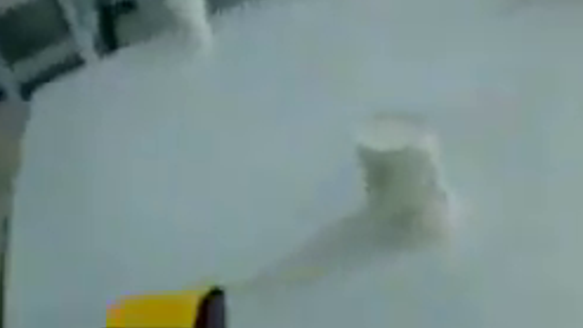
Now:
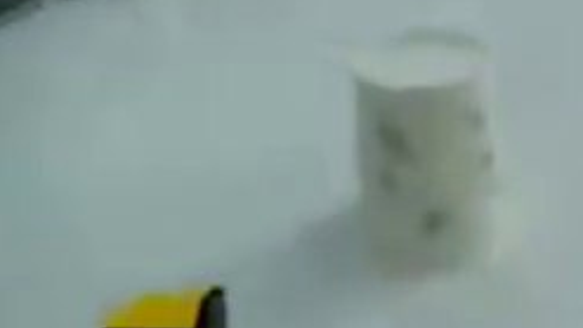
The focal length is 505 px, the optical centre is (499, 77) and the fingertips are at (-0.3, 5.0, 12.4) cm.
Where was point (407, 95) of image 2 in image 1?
[386, 155]
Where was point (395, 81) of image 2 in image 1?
[379, 146]
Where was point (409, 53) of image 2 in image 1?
[389, 128]
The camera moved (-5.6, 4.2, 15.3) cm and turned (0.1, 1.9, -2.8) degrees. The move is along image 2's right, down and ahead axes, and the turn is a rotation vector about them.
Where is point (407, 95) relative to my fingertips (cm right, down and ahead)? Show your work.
Same point in image 1: (386, 155)
Lens distortion: too large to triangulate
Depth ≈ 17.0 cm
Right of the camera = (x - centre x) × depth / focal length = (407 - 499) × 17.0 / 505 = -3.1 cm
Down from the camera = (y - centre y) × depth / focal length = (95 - 77) × 17.0 / 505 = 0.6 cm
Offset = (right, down, depth) - fingertips = (-3.1, 0.6, 17.0) - (-0.3, 5.0, 12.4) = (-2.8, -4.4, 4.6) cm
Would closing now pinch that exact spot? no
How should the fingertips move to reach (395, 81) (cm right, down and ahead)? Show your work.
Same point in image 1: (379, 146)
Lens distortion: too large to triangulate
Depth ≈ 17.1 cm
Right of the camera = (x - centre x) × depth / focal length = (395 - 499) × 17.1 / 505 = -3.5 cm
Down from the camera = (y - centre y) × depth / focal length = (81 - 77) × 17.1 / 505 = 0.1 cm
Offset = (right, down, depth) - fingertips = (-3.5, 0.1, 17.1) - (-0.3, 5.0, 12.4) = (-3.2, -4.9, 4.7) cm
Would closing now pinch that exact spot? no
